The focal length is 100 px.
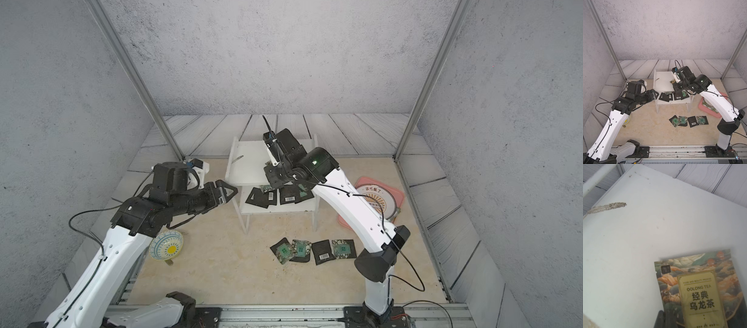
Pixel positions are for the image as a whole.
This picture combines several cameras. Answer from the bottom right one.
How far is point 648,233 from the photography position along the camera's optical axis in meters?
0.130

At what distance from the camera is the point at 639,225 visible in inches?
5.30

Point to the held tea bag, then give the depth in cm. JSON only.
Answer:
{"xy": [699, 291], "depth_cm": 9.7}

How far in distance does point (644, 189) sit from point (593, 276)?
12.6 centimetres

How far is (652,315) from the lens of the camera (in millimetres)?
95

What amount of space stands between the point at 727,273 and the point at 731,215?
7.5 centimetres

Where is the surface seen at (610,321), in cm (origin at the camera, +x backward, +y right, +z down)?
(-9.4, -5.2, 6.8)

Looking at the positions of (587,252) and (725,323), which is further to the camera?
(587,252)

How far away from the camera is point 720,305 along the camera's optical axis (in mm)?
93

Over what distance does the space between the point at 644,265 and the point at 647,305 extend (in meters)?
0.038

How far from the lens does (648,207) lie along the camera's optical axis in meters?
0.145

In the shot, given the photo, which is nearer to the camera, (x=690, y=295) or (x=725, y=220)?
(x=690, y=295)

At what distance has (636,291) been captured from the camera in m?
0.104

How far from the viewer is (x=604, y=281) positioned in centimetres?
10.9

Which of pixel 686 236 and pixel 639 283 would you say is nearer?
pixel 639 283

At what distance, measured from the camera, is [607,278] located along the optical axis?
11.0 cm

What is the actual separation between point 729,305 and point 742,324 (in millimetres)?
17

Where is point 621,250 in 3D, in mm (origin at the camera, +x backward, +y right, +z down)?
(-122, -52, 6)
